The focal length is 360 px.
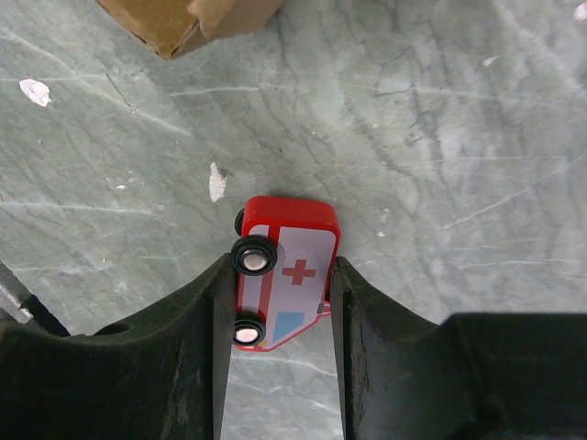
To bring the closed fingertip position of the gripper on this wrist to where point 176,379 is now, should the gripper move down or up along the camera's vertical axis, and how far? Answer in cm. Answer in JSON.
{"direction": "down", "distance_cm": 1.8}

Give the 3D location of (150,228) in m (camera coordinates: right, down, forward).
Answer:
(-0.065, 0.005, 0.156)

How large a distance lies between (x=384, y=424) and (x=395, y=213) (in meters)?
0.09

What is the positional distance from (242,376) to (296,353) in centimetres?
3.9

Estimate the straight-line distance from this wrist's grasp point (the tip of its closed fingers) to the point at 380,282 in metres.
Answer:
0.04

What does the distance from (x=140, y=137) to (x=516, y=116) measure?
0.445ft

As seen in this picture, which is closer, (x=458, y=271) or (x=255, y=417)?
(x=458, y=271)

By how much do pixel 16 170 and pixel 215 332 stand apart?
0.11m

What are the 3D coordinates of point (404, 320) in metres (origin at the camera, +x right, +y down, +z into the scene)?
(0.023, 0.022, 0.078)

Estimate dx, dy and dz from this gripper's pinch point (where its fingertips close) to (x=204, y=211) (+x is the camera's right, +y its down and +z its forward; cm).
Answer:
(-3.7, -1.9, 0.1)

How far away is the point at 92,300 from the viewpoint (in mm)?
182

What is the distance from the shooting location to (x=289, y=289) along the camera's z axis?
138 mm

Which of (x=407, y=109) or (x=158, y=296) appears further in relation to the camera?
(x=158, y=296)

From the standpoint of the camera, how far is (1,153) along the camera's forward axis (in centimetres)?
14.2

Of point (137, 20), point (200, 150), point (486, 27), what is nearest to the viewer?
point (137, 20)

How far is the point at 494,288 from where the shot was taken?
6.38 inches

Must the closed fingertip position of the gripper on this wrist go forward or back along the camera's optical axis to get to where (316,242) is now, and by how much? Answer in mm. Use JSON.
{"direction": "back", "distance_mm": 22}

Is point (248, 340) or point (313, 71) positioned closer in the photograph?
point (313, 71)

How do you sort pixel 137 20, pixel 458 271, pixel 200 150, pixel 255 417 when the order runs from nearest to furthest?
pixel 137 20 → pixel 200 150 → pixel 458 271 → pixel 255 417

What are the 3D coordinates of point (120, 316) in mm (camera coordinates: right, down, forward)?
(-94, 52, 186)

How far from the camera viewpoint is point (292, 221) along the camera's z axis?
124mm

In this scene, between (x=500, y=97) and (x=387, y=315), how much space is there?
8.7 centimetres

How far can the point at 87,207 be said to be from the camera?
153 millimetres

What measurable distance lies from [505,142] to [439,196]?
0.097 ft

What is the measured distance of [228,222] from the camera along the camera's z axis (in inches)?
5.99

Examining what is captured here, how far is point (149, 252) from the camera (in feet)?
0.54

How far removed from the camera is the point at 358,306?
0.09m
